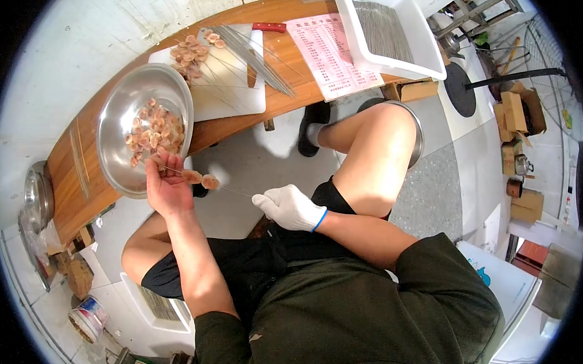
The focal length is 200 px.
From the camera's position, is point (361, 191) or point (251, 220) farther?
point (251, 220)

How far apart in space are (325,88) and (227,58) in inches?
11.10

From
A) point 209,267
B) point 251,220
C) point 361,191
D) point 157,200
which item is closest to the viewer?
point 157,200

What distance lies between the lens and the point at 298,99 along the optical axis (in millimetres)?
475

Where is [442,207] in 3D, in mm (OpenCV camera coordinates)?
(919, 150, 922)

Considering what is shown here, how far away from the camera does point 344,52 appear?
47.2 cm

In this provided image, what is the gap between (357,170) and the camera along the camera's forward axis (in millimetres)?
380

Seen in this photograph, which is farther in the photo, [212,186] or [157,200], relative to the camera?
[212,186]

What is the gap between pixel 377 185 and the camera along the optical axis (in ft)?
1.166

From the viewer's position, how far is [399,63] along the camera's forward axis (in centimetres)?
37.4

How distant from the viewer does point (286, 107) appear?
0.477 meters

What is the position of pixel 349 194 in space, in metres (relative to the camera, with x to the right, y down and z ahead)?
(0.119, 0.026, 0.391)

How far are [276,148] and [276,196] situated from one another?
0.449 m

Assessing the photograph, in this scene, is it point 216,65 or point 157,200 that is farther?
point 216,65

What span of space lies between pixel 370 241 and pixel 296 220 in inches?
5.69

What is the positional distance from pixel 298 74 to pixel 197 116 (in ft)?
0.938

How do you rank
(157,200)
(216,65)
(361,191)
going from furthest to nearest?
(216,65) > (361,191) > (157,200)

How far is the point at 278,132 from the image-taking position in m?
0.779

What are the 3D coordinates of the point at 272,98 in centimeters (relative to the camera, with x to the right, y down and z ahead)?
(-4.9, -21.2, 46.7)

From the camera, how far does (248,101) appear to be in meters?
0.455

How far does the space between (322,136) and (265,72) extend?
0.860 feet

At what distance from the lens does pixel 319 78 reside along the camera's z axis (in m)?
0.477

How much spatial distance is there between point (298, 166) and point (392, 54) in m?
0.567
